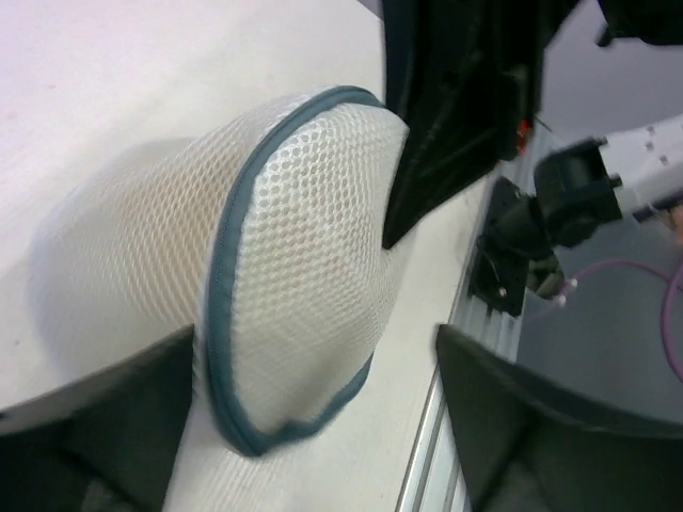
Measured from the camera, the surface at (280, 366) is 157 mm away.
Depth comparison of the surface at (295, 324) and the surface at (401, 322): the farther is the surface at (401, 322).
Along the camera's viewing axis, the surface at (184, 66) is 413 mm out.
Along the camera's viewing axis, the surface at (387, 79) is 198 mm out.
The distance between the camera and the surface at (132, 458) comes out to 93 mm.
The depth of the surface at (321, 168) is 151 mm.
